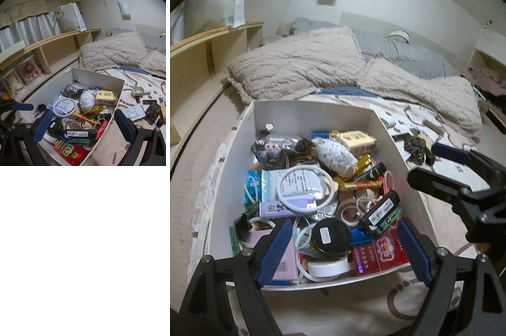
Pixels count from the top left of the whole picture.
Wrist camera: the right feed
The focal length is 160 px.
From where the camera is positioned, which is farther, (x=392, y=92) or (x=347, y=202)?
(x=392, y=92)

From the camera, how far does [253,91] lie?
399mm

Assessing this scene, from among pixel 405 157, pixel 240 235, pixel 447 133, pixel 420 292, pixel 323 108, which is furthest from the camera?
pixel 447 133

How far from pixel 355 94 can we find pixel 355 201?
485mm

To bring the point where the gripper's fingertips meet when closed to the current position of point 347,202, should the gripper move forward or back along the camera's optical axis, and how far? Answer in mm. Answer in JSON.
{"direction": "forward", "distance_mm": 85}

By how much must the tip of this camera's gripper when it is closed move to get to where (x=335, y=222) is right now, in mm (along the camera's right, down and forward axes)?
(-8, 24, 60)

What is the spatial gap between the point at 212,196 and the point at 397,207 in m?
0.320

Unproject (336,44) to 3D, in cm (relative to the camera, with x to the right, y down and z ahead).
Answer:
(-1.4, -59.0, 59.0)

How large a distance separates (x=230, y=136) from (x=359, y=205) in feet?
1.138

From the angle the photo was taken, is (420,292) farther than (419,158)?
No

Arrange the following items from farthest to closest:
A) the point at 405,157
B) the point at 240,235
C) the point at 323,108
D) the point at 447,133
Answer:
the point at 447,133 > the point at 405,157 > the point at 323,108 > the point at 240,235

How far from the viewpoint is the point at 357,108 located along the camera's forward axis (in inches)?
12.76

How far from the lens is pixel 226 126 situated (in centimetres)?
37.3

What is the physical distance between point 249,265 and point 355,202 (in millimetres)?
165

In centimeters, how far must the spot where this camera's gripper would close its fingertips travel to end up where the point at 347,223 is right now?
8.9

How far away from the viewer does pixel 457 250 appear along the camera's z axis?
240 mm

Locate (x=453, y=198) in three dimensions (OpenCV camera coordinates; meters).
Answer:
(0.081, 0.020, 0.089)

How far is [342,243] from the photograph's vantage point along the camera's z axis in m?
0.173

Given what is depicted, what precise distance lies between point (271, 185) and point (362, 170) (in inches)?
5.98

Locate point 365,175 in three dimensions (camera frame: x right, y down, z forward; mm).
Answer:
(46, 13, 266)

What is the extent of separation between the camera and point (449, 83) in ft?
2.141

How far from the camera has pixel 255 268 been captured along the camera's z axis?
61mm

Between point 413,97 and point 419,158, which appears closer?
point 419,158

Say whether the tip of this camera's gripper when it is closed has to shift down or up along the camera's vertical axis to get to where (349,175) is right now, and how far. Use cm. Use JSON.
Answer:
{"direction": "up", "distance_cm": 3.1}

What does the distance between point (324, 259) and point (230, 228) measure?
0.427ft

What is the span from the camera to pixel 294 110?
30.3 cm

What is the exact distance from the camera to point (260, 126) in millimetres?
311
